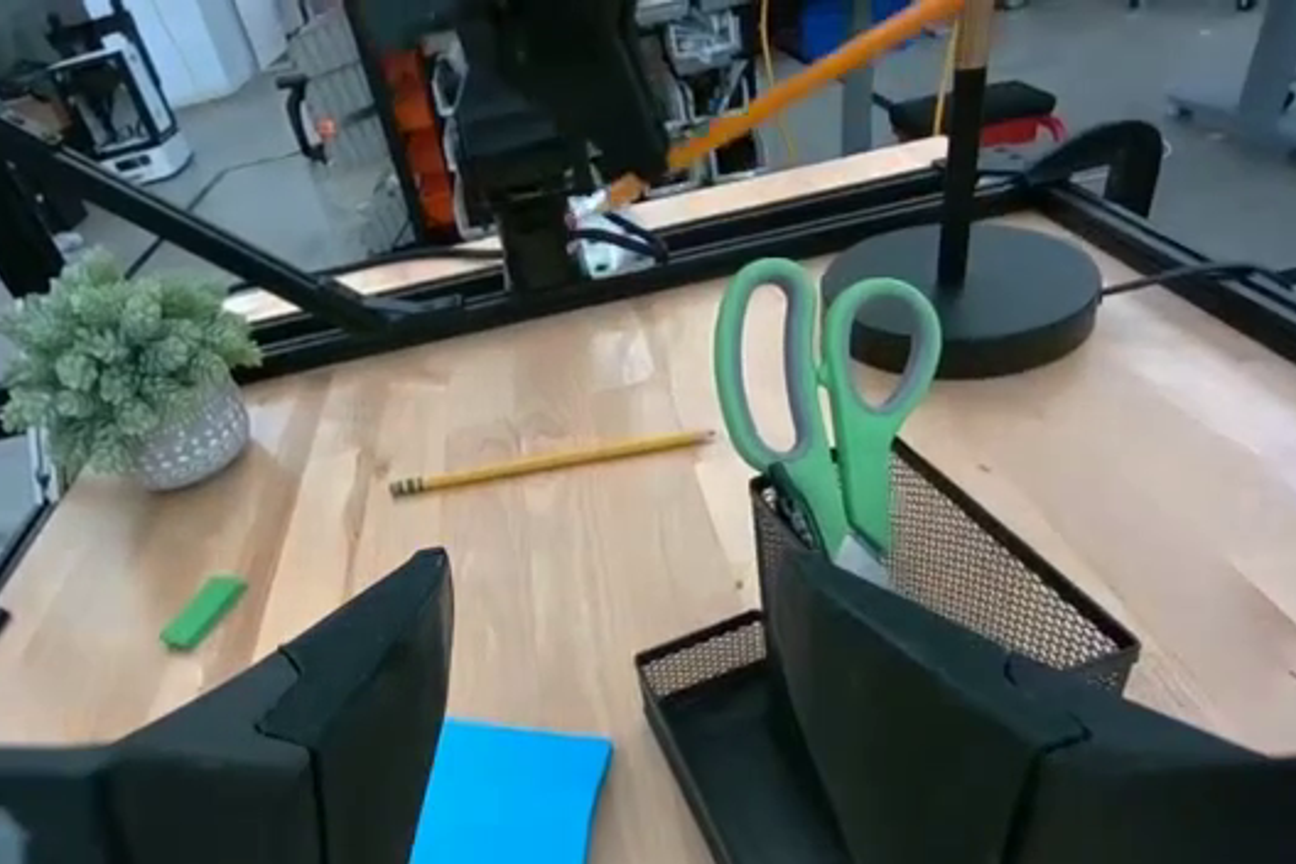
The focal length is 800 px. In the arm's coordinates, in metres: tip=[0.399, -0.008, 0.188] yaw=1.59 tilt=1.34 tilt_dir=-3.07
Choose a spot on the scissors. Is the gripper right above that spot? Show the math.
Scissors: at (840, 489)
Going straight down, the gripper lands: below the image
Error right in the image ≈ 0.068 m
Error up in the image ≈ 0.125 m
Image right, in the arm's axes = (cos(yaw), sin(yaw)) = (cos(1.59), sin(1.59)) = (-0.019, 1.000)
Image up, in the arm's axes = (-sin(yaw), cos(yaw)) = (-1.000, -0.019)
Move = error right · image right + error up · image up = 0.068 · (-0.019, 1.000) + 0.125 · (-1.000, -0.019) = (-0.126, 0.066) m
Target = tip + move = (0.399, -0.008) + (-0.126, 0.066) = (0.273, 0.058) m
Distance to move = √((-0.126)² + 0.066²) = 0.142 m
Lined up (within 0.02 m)? 0.142 ≥ 0.02, so no
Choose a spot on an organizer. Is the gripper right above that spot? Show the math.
Organizer: at (965, 568)
Going straight down, the gripper lands: below the image
Error right in the image ≈ 0.099 m
Error up in the image ≈ 0.102 m
Image right, in the arm's axes = (cos(yaw), sin(yaw)) = (cos(1.59), sin(1.59)) = (-0.019, 1.000)
Image up, in the arm's axes = (-sin(yaw), cos(yaw)) = (-1.000, -0.019)
Move = error right · image right + error up · image up = 0.099 · (-0.019, 1.000) + 0.102 · (-1.000, -0.019) = (-0.104, 0.097) m
Target = tip + move = (0.399, -0.008) + (-0.104, 0.097) = (0.295, 0.089) m
Distance to move = √((-0.104)² + 0.097²) = 0.142 m
Lined up (within 0.02 m)? 0.142 ≥ 0.02, so no
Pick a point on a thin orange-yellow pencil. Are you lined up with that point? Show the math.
Thin orange-yellow pencil: at (676, 440)
Going straight down, the gripper lands: below the image
Error right in the image ≈ 0.028 m
Error up in the image ≈ 0.295 m
Image right, in the arm's axes = (cos(yaw), sin(yaw)) = (cos(1.59), sin(1.59)) = (-0.019, 1.000)
Image up, in the arm's axes = (-sin(yaw), cos(yaw)) = (-1.000, -0.019)
Move = error right · image right + error up · image up = 0.028 · (-0.019, 1.000) + 0.295 · (-1.000, -0.019) = (-0.296, 0.022) m
Target = tip + move = (0.399, -0.008) + (-0.296, 0.022) = (0.103, 0.014) m
Distance to move = √((-0.296)² + 0.022²) = 0.297 m
Lined up (within 0.02 m)? 0.297 ≥ 0.02, so no
